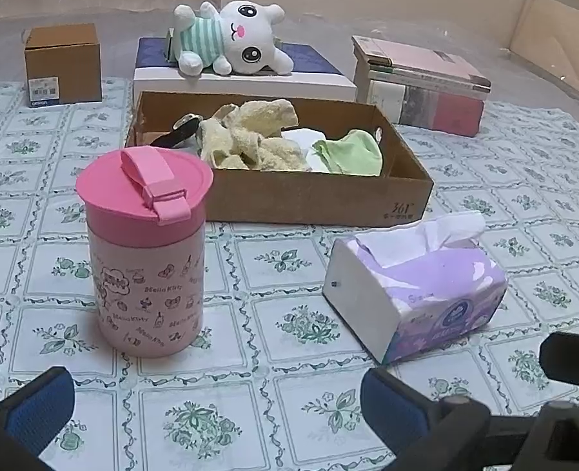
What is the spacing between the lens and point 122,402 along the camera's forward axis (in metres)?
0.311

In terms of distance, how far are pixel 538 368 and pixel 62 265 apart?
1.497ft

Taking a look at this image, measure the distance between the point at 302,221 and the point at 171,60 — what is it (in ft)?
1.346

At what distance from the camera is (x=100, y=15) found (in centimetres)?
121.6

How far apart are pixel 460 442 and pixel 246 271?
38.0 centimetres

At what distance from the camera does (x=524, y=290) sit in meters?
0.493

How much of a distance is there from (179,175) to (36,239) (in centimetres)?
21.1

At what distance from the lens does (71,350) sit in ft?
1.099

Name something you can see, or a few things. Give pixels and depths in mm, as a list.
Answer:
- pink lidded tumbler [144,251]: 295 mm

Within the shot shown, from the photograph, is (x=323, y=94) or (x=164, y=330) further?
(x=323, y=94)

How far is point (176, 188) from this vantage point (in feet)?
0.934

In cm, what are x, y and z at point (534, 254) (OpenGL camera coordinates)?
(31.1, -2.1, -55.2)

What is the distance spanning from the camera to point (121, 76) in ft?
2.713

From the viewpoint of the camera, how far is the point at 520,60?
164.4cm

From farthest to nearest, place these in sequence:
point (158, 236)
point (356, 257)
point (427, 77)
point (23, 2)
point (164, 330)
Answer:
point (23, 2), point (427, 77), point (356, 257), point (164, 330), point (158, 236)

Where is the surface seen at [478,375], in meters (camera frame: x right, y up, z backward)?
(0.168, -0.117, -0.383)

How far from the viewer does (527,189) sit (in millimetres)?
683
